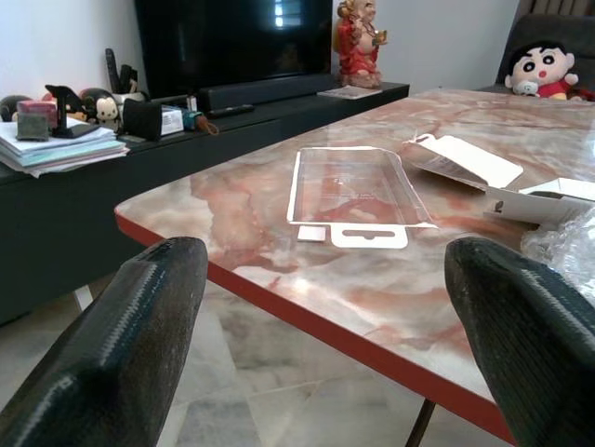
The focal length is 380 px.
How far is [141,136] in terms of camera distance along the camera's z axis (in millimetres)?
1021

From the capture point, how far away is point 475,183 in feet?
1.12

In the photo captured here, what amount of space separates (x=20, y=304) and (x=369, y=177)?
0.91 meters

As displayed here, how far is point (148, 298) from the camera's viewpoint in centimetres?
6.7

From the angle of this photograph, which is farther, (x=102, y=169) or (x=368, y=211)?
(x=102, y=169)

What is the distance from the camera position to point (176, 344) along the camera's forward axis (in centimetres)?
7.8

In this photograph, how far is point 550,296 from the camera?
66 millimetres

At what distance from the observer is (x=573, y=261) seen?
0.21 metres

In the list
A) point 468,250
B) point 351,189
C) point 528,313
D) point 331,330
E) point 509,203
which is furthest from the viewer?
point 351,189

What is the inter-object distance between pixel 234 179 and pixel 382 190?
0.499ft

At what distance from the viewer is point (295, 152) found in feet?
1.54

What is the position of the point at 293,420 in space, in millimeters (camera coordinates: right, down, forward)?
(-14, 470, 899)

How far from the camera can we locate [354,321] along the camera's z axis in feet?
0.70

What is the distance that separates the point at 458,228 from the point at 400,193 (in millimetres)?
73

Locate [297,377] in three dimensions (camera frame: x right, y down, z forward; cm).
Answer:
(-0.6, 41.1, 100.6)

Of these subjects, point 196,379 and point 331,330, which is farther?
point 196,379

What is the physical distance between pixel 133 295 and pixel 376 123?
59.0 centimetres

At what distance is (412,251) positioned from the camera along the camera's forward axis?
27.0 cm

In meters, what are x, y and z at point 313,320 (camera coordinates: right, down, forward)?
(0.009, 0.058, 0.224)

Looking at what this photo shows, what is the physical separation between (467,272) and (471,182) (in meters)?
0.29

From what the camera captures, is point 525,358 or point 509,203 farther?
point 509,203

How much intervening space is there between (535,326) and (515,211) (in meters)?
0.25

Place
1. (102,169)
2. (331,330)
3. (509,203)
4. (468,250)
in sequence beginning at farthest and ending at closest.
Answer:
(102,169), (509,203), (331,330), (468,250)
